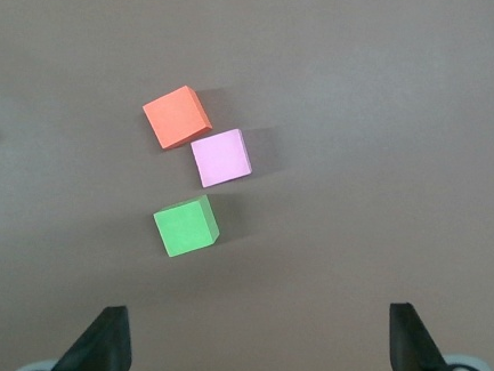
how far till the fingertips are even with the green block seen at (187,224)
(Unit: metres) about 0.385 metres
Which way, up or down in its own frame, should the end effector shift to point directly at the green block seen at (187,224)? down
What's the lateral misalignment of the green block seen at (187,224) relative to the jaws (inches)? 4.5 inches left
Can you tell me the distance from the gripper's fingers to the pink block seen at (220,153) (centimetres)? about 40.6 centimetres
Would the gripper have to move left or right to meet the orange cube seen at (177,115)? left
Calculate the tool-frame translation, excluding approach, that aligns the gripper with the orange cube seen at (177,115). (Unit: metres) 0.128 metres left, then 0.056 metres up
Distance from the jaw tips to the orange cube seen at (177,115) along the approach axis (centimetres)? about 40.2 centimetres
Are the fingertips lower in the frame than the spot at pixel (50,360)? no
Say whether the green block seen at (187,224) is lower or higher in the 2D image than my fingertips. higher
